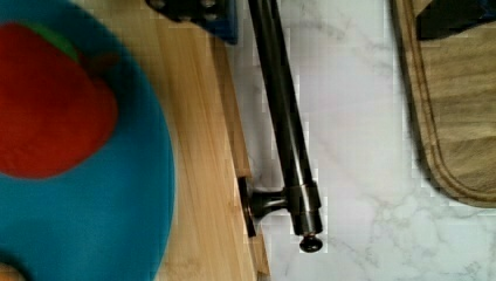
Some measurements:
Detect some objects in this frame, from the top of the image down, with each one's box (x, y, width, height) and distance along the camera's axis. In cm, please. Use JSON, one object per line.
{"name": "blue plate", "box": [0, 0, 174, 281], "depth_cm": 21.7}
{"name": "wooden cutting board", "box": [392, 0, 104, 207], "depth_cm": 32.6}
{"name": "wooden cutting board", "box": [75, 0, 194, 281], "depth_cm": 22.0}
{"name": "red plush apple", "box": [0, 22, 118, 157], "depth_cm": 16.1}

